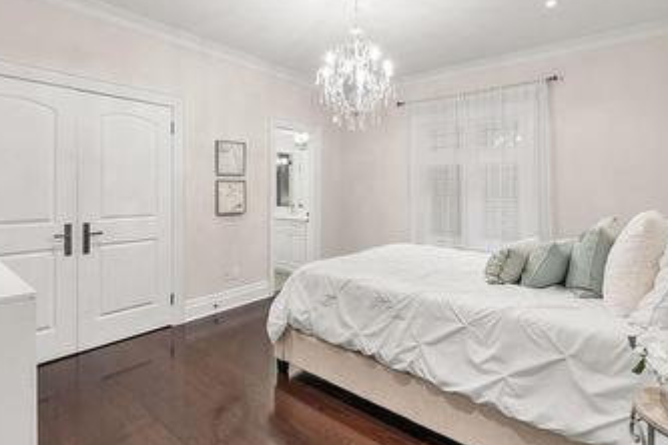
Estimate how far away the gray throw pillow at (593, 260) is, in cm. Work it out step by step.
Edges: (597, 225), (581, 293)
True span ≈ 37.6 cm
Span in the image = √((597 - 581)² + (293 - 225)²) = 70 px
Focal length ≈ 390 px
Depth = focal length × true span / span in the image = 390 × 37.6 / 70 = 209.5 cm
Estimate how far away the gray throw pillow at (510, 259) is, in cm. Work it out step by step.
Edges: (485, 280), (535, 239)
True span ≈ 38.6 cm
Span in the image = √((535 - 485)² + (280 - 239)²) = 65 px
Depth = focal length × true span / span in the image = 390 × 38.6 / 65 = 231.6 cm
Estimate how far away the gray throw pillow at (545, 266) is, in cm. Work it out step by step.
Edges: (520, 285), (570, 241)
True span ≈ 37.8 cm
Span in the image = √((570 - 520)² + (285 - 241)²) = 67 px
Depth = focal length × true span / span in the image = 390 × 37.8 / 67 = 220.0 cm
